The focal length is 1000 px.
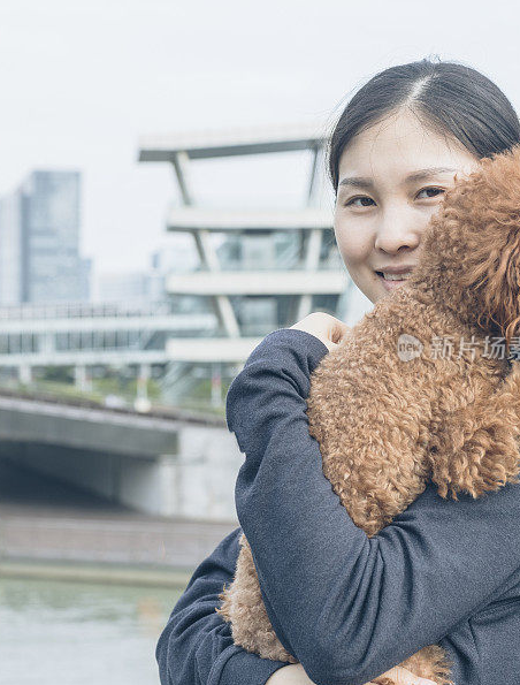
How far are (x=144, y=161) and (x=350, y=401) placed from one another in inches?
1220

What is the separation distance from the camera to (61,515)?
1901 centimetres

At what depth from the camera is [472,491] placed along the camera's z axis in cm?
105

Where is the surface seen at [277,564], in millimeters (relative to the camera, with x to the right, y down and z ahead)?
(19, 233, 1042)

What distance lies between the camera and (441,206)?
3.84 ft

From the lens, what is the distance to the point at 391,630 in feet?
3.33

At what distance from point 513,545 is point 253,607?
12.6 inches

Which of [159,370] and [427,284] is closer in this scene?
[427,284]

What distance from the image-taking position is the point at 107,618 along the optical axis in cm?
1334

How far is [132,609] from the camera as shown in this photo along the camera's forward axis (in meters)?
13.8

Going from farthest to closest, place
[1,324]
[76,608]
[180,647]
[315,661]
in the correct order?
[1,324]
[76,608]
[180,647]
[315,661]

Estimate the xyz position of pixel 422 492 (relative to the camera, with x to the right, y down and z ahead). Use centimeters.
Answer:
(18, 17, 111)

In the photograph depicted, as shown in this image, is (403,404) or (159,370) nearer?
(403,404)

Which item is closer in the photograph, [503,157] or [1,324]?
[503,157]

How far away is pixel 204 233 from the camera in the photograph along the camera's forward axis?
30.0m

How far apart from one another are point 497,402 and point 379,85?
0.57m

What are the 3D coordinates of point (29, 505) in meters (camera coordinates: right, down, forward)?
(-4.82, 3.41, 20.73)

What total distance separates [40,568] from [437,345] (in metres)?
15.0

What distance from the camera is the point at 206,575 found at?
1.49m

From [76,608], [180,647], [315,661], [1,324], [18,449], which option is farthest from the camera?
[1,324]

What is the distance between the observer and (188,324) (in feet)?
128

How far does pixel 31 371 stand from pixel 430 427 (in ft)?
142

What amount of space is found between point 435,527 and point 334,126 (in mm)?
699
